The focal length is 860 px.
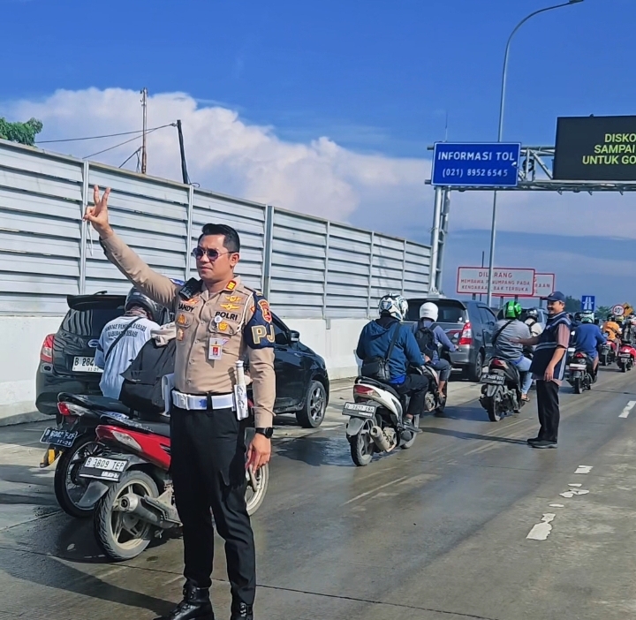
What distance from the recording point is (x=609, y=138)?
25547 mm

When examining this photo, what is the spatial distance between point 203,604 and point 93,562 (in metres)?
1.39

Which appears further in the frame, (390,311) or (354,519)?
(390,311)

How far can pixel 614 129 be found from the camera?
25.5 m

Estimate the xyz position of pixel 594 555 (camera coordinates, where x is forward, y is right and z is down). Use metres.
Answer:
(5.99, 1.91, 1.71)

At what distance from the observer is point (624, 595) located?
5.17 m

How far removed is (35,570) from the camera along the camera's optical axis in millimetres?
5430

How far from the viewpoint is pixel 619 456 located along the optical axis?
1017cm

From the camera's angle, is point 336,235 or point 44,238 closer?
point 44,238

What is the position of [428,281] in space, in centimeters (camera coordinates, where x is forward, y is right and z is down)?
(2512, 322, -83)

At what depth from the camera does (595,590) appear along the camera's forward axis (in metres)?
5.25

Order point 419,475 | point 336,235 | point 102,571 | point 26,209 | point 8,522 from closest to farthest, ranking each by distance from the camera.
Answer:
1. point 102,571
2. point 8,522
3. point 419,475
4. point 26,209
5. point 336,235

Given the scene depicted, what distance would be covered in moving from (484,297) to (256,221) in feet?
94.2

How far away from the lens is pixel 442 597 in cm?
504

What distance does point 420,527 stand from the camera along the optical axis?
21.9 feet

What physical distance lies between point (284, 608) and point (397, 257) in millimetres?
18277

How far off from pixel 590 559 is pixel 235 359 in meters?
3.06

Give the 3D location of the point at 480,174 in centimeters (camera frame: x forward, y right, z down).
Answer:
(2642, 496, -415)

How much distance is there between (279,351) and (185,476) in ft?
20.4

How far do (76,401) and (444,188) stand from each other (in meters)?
21.6

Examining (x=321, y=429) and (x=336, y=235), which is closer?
(x=321, y=429)

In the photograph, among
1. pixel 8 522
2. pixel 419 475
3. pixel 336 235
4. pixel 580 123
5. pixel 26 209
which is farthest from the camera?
pixel 580 123

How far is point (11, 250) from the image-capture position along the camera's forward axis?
1098 centimetres
